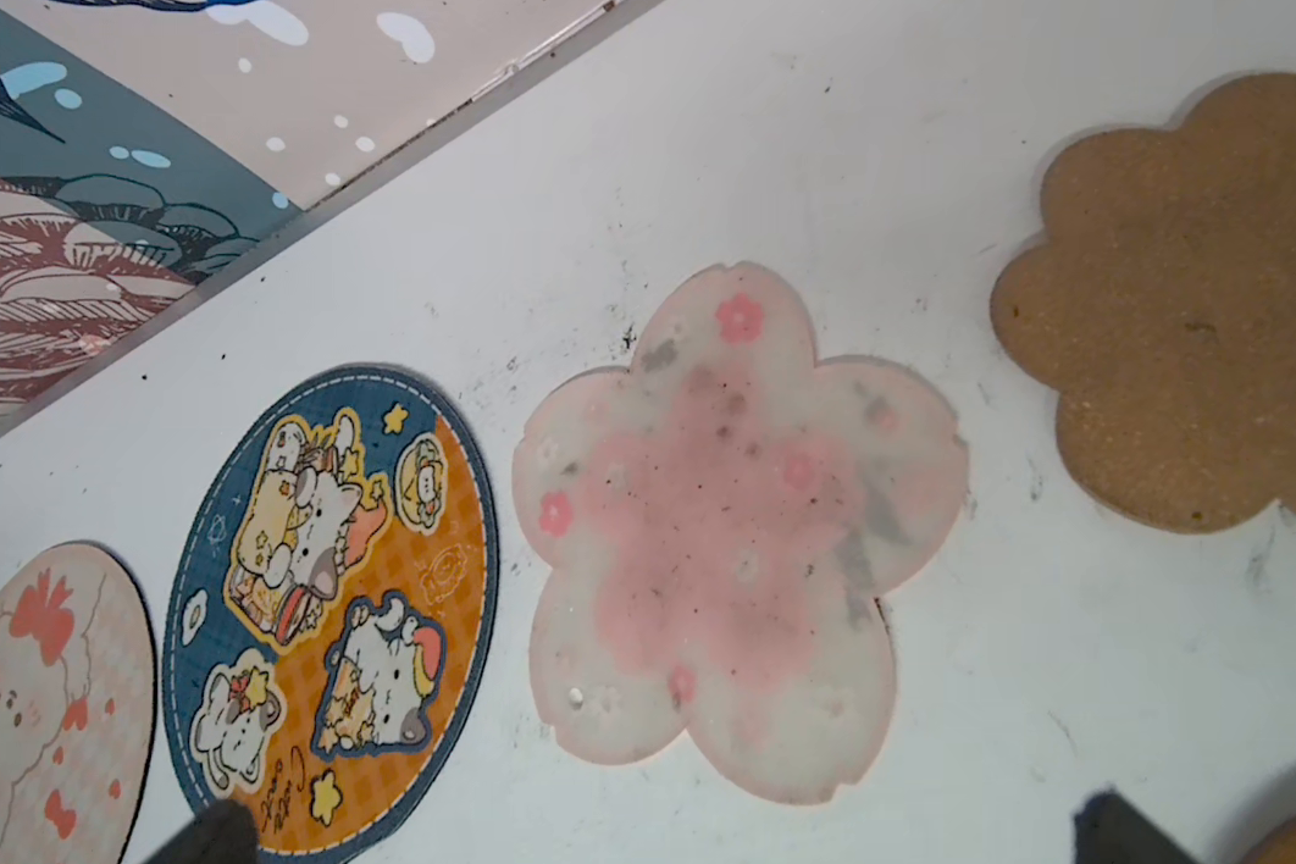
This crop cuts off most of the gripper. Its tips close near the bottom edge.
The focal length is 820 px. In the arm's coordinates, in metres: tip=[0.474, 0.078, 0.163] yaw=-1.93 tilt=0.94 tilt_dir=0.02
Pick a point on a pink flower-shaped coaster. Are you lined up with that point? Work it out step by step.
Pink flower-shaped coaster: at (738, 483)
Where the gripper would land if lowered vertically: (914, 780)
Offset right in the image ≈ -0.046 m
Offset up in the image ≈ 0.079 m
Image right, in the arm's axes = (cos(yaw), sin(yaw)) = (cos(-1.93), sin(-1.93)) = (-0.352, -0.936)
Image up, in the arm's axes = (-sin(yaw), cos(yaw)) = (0.936, -0.352)
Move = offset right × image right + offset up × image up = -0.046 × (-0.352, -0.936) + 0.079 × (0.936, -0.352) = (0.090, 0.015) m
Target = tip + move = (0.474, 0.078) + (0.090, 0.015) = (0.564, 0.093) m
Distance to move = √(0.090² + 0.015²) = 0.091 m
Lined up (within 0.02 m)? 0.091 ≥ 0.02, so no
